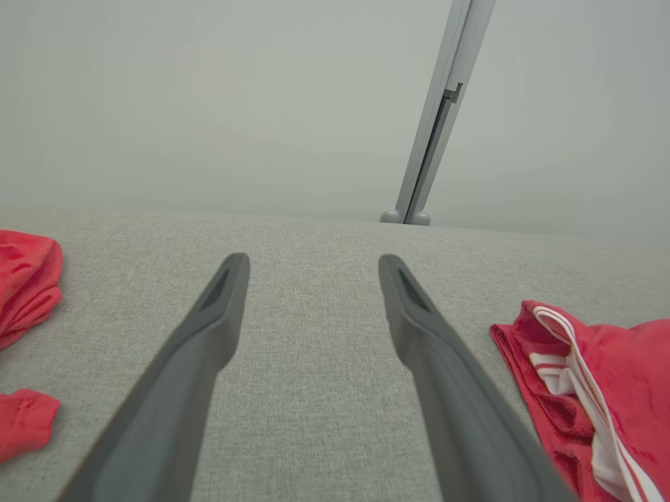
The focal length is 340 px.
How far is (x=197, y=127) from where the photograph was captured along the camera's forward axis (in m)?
0.601

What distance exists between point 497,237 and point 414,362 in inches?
15.64

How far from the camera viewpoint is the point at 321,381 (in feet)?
0.725

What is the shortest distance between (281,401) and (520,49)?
0.674 metres

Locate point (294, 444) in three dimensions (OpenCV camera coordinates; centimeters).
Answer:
(-2.2, 10.6, 18.7)

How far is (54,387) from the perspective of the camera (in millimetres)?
193

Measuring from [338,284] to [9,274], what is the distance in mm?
236

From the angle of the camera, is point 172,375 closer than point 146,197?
Yes

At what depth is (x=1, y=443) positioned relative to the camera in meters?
0.150

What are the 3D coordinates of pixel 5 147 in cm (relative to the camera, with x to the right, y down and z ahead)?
(-61.0, -19.2, 58.7)

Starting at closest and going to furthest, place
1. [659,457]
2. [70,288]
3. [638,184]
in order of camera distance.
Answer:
1. [659,457]
2. [70,288]
3. [638,184]

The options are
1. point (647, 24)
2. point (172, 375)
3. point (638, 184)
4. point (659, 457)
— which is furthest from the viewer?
point (638, 184)

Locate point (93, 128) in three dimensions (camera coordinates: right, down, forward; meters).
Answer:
(-0.433, -0.220, 0.584)

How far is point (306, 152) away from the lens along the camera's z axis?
64.7 centimetres

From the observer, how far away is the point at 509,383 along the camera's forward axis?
0.238 m

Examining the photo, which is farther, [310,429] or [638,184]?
[638,184]

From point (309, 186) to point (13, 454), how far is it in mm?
590

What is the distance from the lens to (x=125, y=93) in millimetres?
558

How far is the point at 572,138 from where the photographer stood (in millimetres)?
675

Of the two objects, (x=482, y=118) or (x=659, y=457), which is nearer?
(x=659, y=457)

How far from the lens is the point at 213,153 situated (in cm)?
63.2

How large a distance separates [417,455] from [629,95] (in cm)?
79.0

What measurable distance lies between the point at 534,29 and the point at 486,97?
126mm
